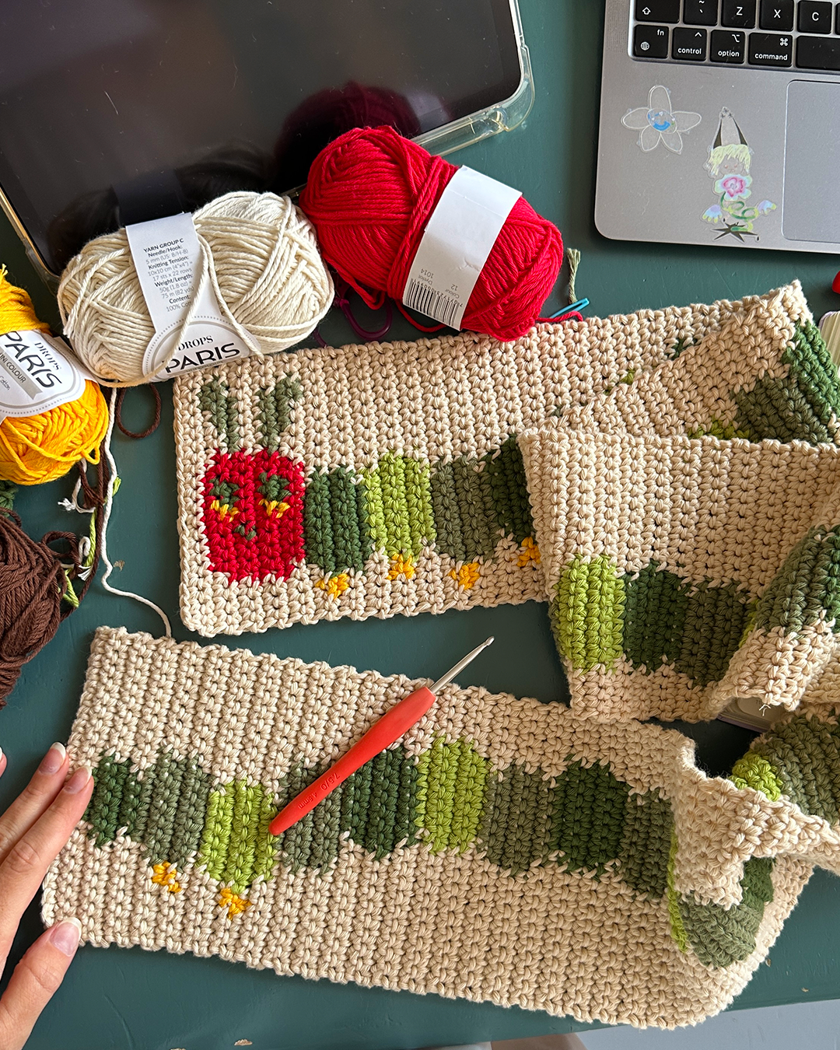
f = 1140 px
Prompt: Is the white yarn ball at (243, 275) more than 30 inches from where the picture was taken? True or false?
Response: false

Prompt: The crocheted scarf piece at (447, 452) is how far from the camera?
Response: 23.1 inches

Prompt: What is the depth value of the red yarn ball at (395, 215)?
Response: 21.4 inches

